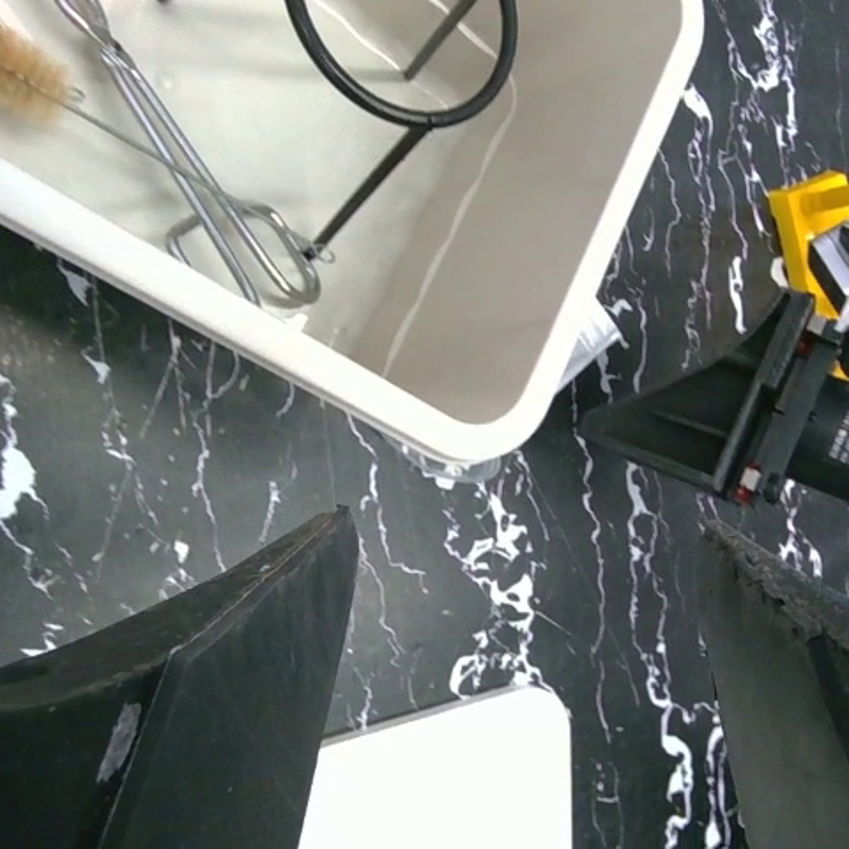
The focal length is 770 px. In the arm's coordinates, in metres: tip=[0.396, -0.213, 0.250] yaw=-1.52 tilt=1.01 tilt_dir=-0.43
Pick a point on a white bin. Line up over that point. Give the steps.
White bin: pixel (432, 336)
Going straight down, the gripper lands at: (212, 460)
Offset right in the picture: about 0.069 m
Offset up in the picture: about 0.053 m
Picture right, in the arm's axes = (cos(yaw), sin(yaw)) = (cos(-1.52), sin(-1.52)) = (0.051, -0.999)
Picture up, in the arm's axes = (-sin(yaw), cos(yaw)) = (0.999, 0.051)
Move = offset right * picture right + offset up * picture up = 0.069 * (0.051, -0.999) + 0.053 * (0.999, 0.051) = (0.056, -0.066) m
Goal = tip + move = (0.396, -0.213) + (0.056, -0.066) = (0.452, -0.279) m
Distance to move = sqrt(0.056^2 + (-0.066)^2) = 0.087 m
Lined up before the move (within 0.02 m)? 0.087 >= 0.02, so no
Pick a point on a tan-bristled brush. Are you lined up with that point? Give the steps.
Tan-bristled brush: pixel (0, 57)
Going straight down, the gripper lands at: (212, 460)
Offset right in the picture: about -0.077 m
Offset up in the picture: about 0.146 m
Picture right, in the arm's axes = (cos(yaw), sin(yaw)) = (cos(-1.52), sin(-1.52)) = (0.051, -0.999)
Picture up, in the arm's axes = (-sin(yaw), cos(yaw)) = (0.999, 0.051)
Move = offset right * picture right + offset up * picture up = -0.077 * (0.051, -0.999) + 0.146 * (0.999, 0.051) = (0.142, 0.084) m
Goal = tip + move = (0.396, -0.213) + (0.142, 0.084) = (0.538, -0.129) m
Distance to move = sqrt(0.142^2 + 0.084^2) = 0.165 m
Lined up (within 0.02 m)? 0.165 >= 0.02, so no
